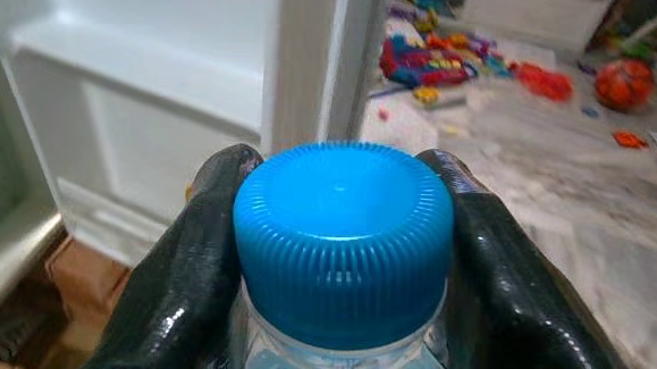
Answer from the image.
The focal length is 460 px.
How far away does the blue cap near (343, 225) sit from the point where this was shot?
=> The camera is 63mm from the blue cap near (343, 225).
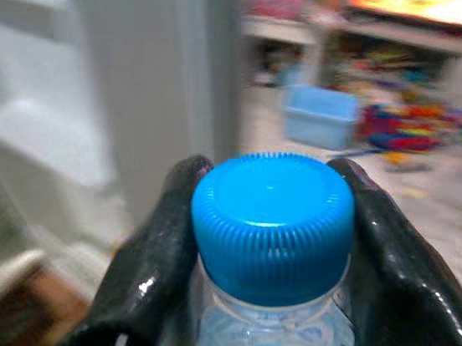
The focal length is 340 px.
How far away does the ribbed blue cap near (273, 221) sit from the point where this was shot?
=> The camera is 61mm from the ribbed blue cap near (273, 221).
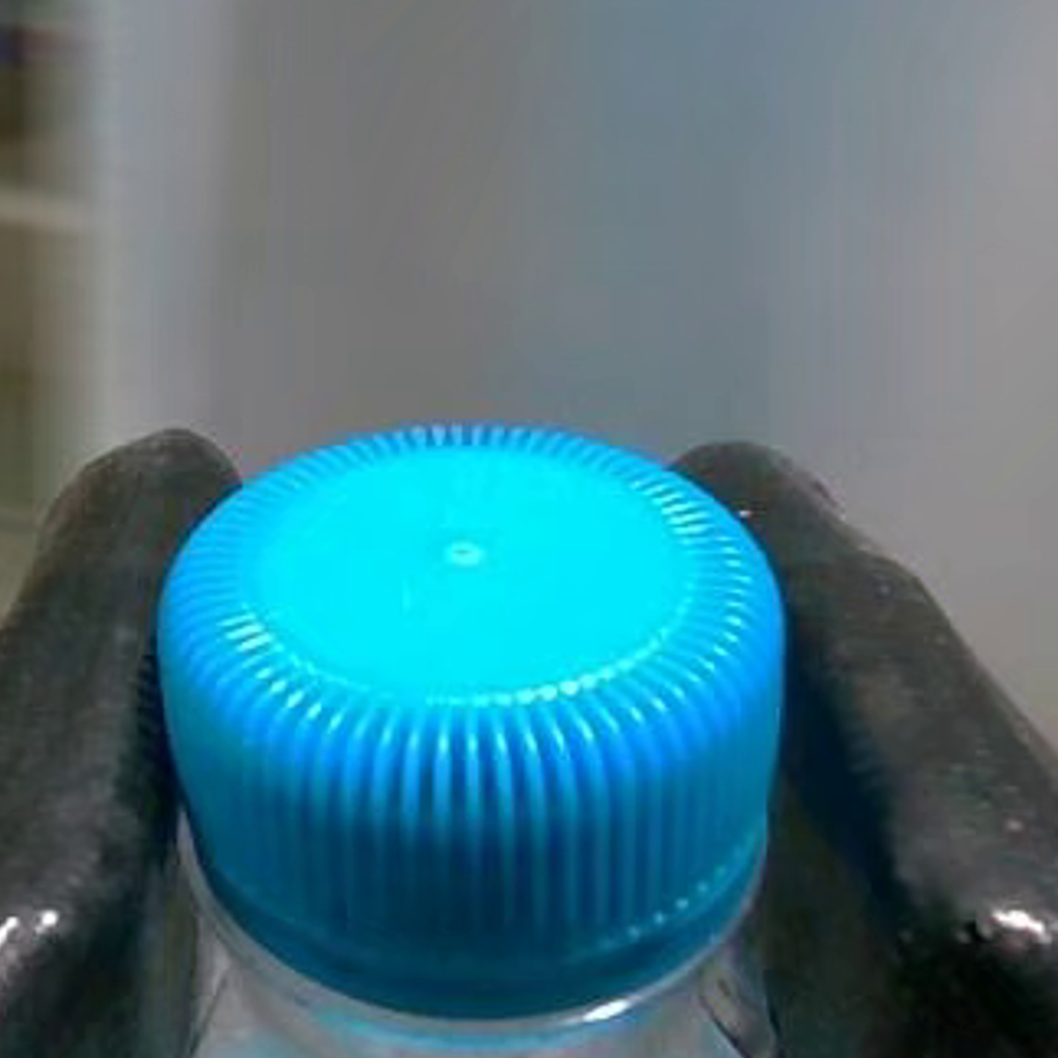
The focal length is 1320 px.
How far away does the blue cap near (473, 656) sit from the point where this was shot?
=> The camera is 62mm from the blue cap near (473, 656).
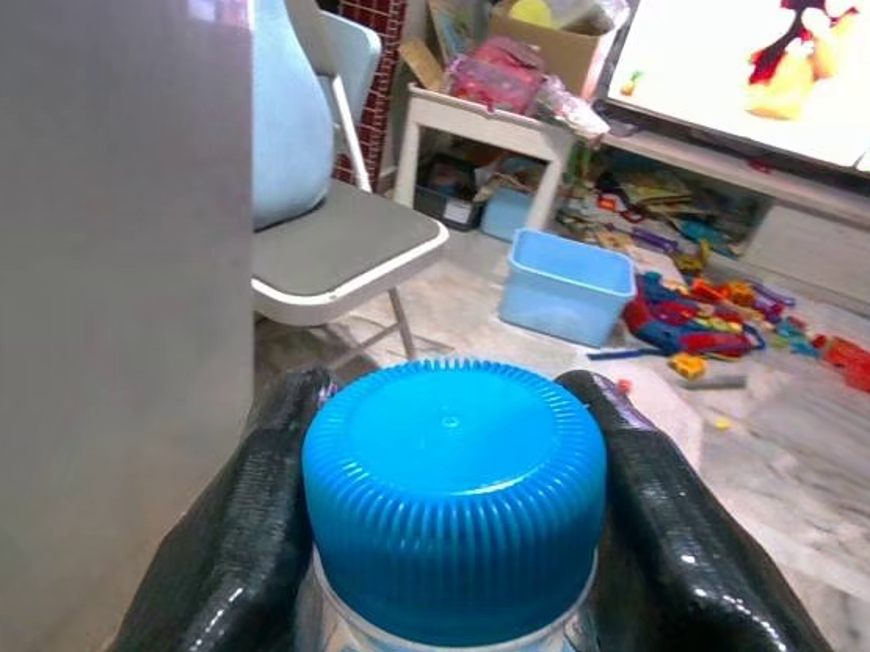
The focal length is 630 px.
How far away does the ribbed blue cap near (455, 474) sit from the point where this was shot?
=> The camera is 62mm from the ribbed blue cap near (455, 474).
